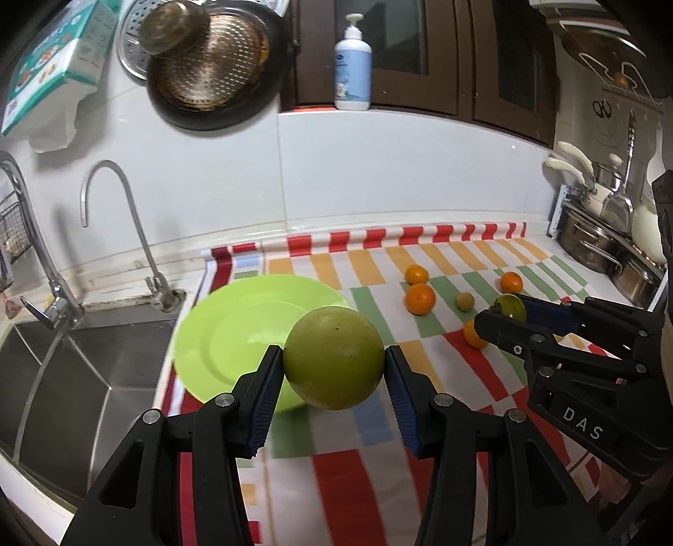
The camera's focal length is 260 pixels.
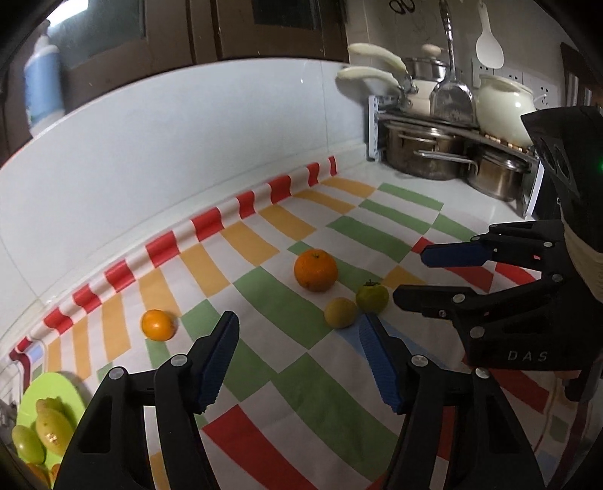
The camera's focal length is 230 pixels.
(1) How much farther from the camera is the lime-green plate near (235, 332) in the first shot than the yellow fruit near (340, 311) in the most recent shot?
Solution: 116 mm
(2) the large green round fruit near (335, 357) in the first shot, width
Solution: roughly 44 mm
